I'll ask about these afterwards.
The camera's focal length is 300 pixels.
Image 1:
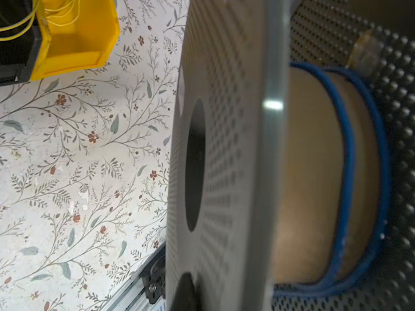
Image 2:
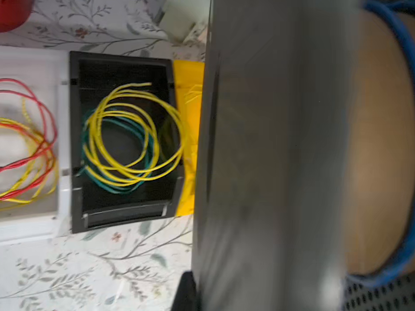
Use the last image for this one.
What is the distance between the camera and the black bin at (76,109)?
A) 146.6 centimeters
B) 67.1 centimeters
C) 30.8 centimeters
C) 30.8 centimeters
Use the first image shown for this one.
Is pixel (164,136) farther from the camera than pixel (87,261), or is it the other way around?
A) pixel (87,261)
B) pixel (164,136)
B) pixel (164,136)
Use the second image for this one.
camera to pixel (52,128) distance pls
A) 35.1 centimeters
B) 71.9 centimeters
A) 35.1 centimeters
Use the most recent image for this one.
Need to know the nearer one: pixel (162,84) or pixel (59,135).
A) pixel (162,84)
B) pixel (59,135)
B) pixel (59,135)
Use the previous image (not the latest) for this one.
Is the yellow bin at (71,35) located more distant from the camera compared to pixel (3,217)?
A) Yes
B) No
A) Yes
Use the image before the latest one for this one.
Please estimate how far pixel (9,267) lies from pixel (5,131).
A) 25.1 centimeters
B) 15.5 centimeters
B) 15.5 centimeters
